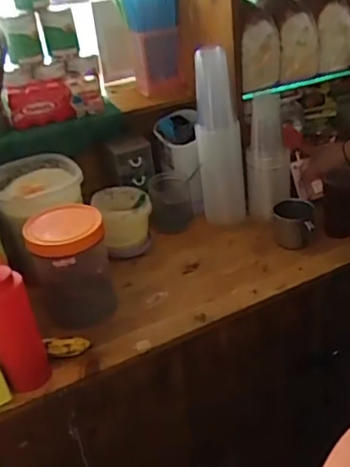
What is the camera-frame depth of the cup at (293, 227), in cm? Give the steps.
Opposite edges: (293, 198), (293, 250)
True size across the view ~ 10.4 cm
Size in pixels = 250 - 198 = 52 px
Focal length ~ 570 px
Distance from the camera = focal length * true size / size in pixels = 570 * 10.4 / 52 = 114.0 cm
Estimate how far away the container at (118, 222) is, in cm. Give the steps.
Opposite edges: (120, 186), (120, 258)
True size across the view ~ 14.9 cm
Size in pixels = 258 - 186 = 72 px
Distance from the camera = focal length * true size / size in pixels = 570 * 14.9 / 72 = 118.0 cm
